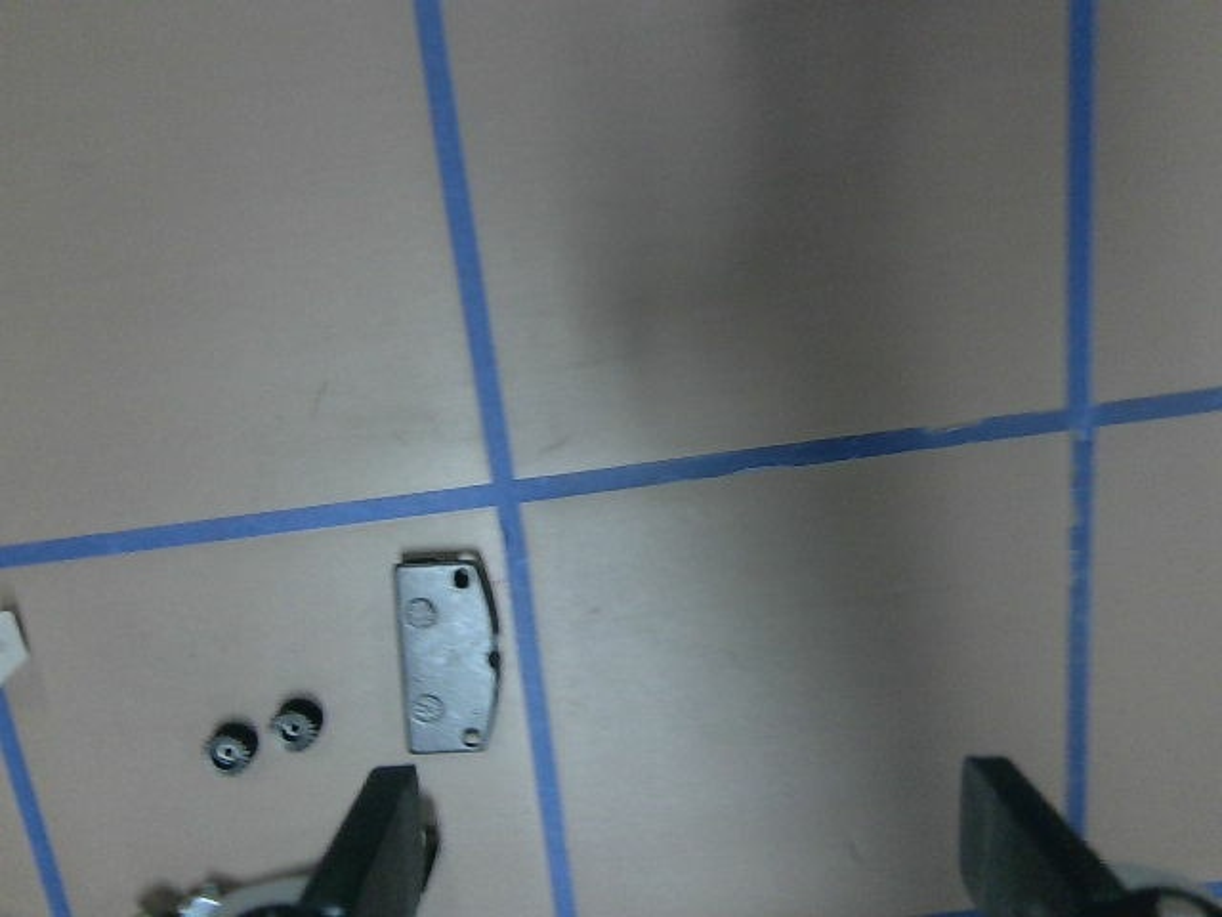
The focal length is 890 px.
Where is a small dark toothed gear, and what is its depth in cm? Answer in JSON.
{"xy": [298, 721], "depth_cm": 39.9}
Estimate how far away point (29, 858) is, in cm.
42.1
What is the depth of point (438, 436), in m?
0.378
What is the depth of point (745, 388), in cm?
37.5
